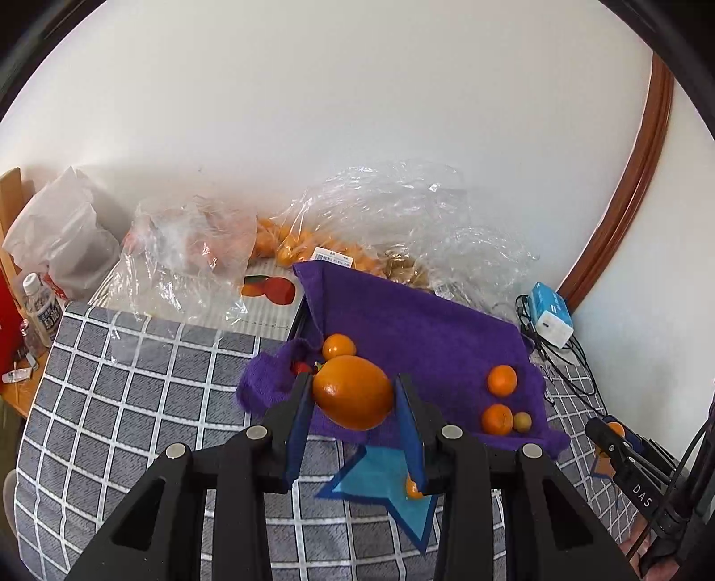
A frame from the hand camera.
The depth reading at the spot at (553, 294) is 0.514 m.
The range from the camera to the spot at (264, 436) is 0.074 m.
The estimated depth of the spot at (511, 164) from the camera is 0.387 m.
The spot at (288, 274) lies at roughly 0.382 m from the camera.
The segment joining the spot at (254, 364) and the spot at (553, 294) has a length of 0.629 m.
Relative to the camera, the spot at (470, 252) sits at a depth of 0.423 m.
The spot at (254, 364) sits 0.213 m from the camera.
